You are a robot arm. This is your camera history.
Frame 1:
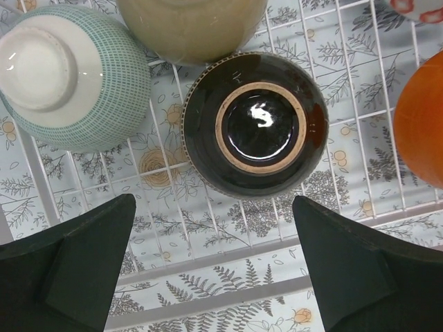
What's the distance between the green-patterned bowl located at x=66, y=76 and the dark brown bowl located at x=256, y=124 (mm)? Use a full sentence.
Between the green-patterned bowl located at x=66, y=76 and the dark brown bowl located at x=256, y=124, the distance is 119 mm.
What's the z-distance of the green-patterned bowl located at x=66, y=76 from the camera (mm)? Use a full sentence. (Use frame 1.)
The depth of the green-patterned bowl located at x=66, y=76 is 162 mm.
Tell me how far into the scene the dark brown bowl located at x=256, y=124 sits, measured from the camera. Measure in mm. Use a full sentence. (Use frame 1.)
The dark brown bowl located at x=256, y=124 has a depth from the camera of 168 mm.
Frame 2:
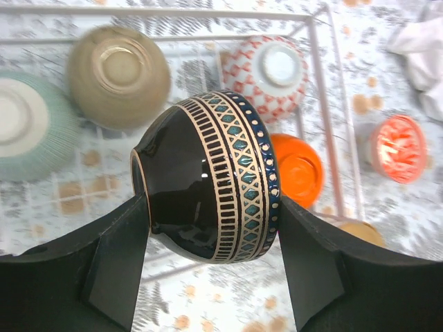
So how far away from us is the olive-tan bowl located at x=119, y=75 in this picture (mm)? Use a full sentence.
Looking through the camera, the olive-tan bowl located at x=119, y=75 is about 252 mm away.
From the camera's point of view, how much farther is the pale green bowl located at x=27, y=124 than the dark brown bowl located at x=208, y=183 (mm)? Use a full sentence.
Measured from the camera, the pale green bowl located at x=27, y=124 sits behind the dark brown bowl located at x=208, y=183 by 108 mm.
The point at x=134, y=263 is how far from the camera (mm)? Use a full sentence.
From the lens, the point at x=134, y=263 is about 117 mm away.
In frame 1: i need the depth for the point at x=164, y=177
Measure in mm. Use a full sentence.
Measured from the camera, the point at x=164, y=177 is 273 mm away.
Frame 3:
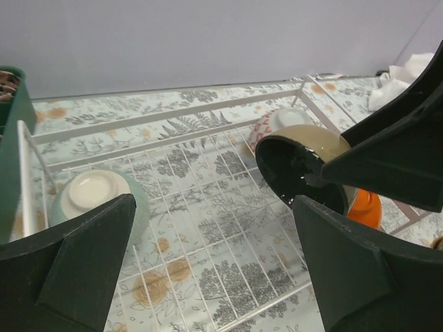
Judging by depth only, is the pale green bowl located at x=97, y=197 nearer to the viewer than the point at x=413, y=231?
Yes.
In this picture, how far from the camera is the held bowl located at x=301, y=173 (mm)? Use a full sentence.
The z-distance from the camera to the held bowl located at x=301, y=173 is 295 mm.
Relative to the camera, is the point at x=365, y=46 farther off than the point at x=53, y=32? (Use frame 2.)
Yes.
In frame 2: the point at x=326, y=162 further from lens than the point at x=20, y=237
Yes.
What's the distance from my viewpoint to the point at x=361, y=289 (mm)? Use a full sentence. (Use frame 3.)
The distance between the lens and the point at x=361, y=289 is 81 mm.
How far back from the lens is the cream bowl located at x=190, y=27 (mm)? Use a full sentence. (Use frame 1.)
The depth of the cream bowl located at x=190, y=27 is 165 mm.
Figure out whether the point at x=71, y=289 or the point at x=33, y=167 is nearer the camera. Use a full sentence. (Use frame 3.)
Between the point at x=33, y=167 and the point at x=71, y=289, the lens is nearest to the point at x=71, y=289.
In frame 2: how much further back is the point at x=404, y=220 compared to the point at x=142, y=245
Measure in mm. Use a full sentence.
Taking the point at x=142, y=245 as the reference, the point at x=404, y=220 is farther away by 390 mm.
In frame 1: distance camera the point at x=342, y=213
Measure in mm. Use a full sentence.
The point at x=342, y=213 has a depth from the camera of 272 mm.
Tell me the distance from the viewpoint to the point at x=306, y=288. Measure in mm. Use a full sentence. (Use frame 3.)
The camera is separated from the point at x=306, y=288 by 357 mm.
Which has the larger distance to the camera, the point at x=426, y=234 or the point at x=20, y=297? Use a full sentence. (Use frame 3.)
Of the point at x=426, y=234 and the point at x=20, y=297, the more remote from the camera is the point at x=426, y=234.
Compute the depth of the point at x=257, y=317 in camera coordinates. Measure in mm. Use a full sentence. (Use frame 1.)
The point at x=257, y=317 appears at a camera distance of 292 mm.
